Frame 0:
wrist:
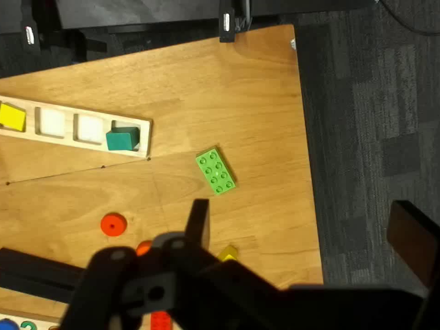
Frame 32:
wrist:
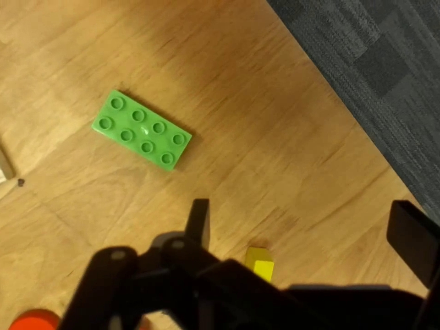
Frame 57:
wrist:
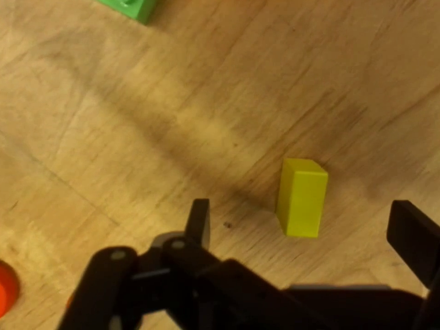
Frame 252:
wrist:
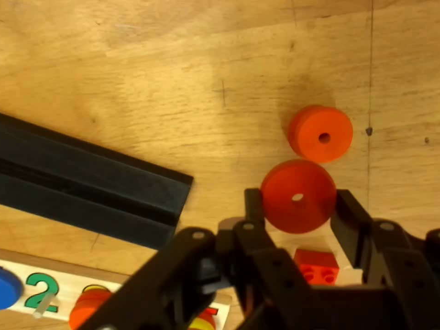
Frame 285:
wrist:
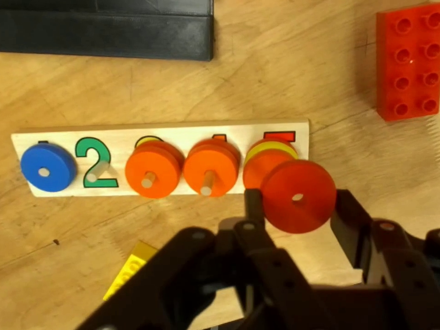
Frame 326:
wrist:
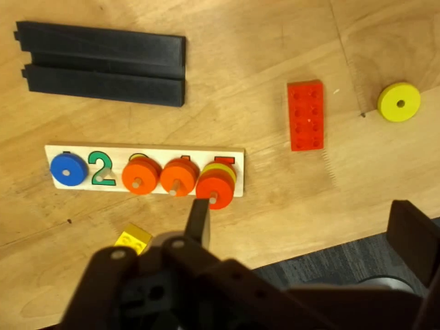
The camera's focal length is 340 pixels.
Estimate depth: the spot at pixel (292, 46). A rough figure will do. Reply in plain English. Roughly 12 inches from the viewpoint.
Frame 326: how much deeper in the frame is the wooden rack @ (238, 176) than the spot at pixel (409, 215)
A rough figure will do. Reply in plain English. 8 inches, approximately.
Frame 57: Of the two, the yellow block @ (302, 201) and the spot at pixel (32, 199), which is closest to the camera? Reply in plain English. Closer: the yellow block @ (302, 201)
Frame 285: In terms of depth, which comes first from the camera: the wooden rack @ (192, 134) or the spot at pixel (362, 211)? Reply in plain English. It looks like the spot at pixel (362, 211) is nearer.
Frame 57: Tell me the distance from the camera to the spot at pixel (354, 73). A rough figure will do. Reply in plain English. I'd say 6 inches.
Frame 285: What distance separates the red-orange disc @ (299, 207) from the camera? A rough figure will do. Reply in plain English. Close to 6 inches.
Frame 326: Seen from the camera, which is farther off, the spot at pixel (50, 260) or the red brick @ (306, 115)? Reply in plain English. The spot at pixel (50, 260) sits farther back.
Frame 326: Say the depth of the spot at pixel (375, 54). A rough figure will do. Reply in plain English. Estimated at 12 inches.
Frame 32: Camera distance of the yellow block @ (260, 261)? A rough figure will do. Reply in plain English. That's 10 inches.
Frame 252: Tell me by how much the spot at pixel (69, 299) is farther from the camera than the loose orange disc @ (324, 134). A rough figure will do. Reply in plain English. About 3 inches.
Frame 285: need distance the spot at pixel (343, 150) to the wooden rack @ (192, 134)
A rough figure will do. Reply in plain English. My estimate is 4 inches.
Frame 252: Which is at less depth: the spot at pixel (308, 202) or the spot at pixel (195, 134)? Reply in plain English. The spot at pixel (308, 202) is the nearer one.
